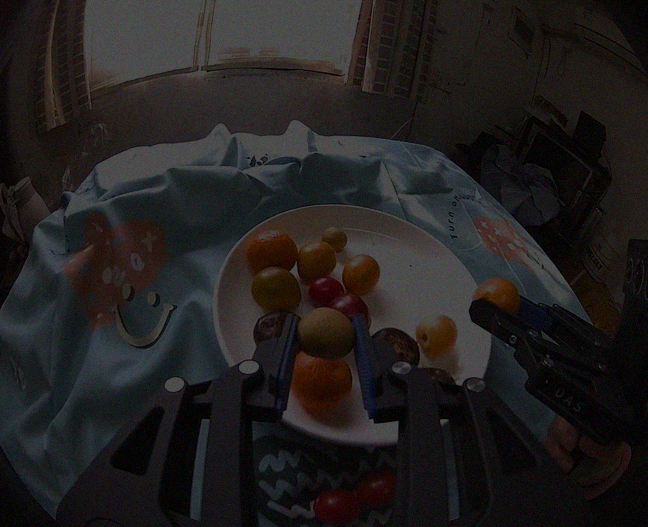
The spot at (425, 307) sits 24.1cm from the camera.
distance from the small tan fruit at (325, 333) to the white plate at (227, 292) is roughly 11.9cm
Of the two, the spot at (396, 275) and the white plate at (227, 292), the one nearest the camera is the white plate at (227, 292).
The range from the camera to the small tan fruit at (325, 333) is 10.5cm.
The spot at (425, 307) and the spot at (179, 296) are 24.6cm apart.
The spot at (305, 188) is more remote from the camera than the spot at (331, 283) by 11.2cm.
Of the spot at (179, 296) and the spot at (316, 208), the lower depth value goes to the spot at (179, 296).
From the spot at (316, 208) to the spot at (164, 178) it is 18.6cm.
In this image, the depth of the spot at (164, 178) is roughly 23.2cm.
